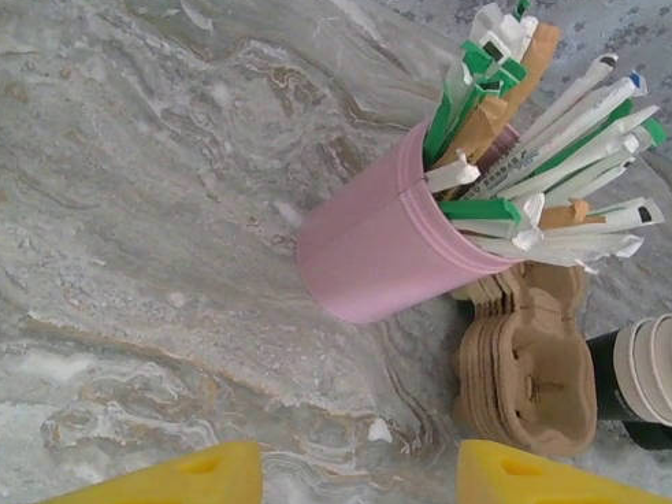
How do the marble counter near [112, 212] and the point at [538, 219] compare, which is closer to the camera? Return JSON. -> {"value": "point at [538, 219]"}
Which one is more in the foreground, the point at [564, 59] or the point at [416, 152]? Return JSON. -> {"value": "point at [416, 152]"}
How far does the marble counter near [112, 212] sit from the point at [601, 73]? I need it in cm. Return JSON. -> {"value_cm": 31.4}
